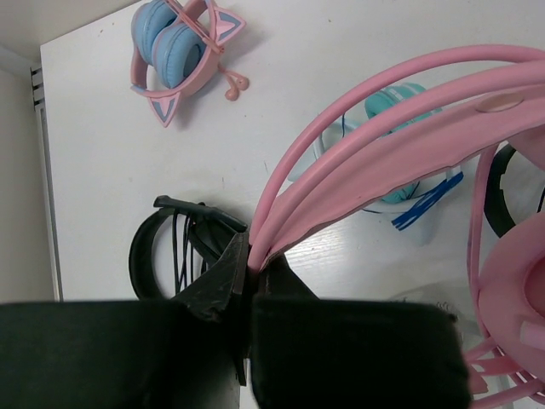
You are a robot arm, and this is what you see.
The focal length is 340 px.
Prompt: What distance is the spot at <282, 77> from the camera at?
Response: 44.9 centimetres.

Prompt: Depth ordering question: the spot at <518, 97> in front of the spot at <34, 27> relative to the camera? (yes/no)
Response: Yes.

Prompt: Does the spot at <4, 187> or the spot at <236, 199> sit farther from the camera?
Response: The spot at <4, 187>.

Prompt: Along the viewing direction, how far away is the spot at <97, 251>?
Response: 51.6 centimetres.

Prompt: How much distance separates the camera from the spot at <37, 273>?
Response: 55.0 centimetres.

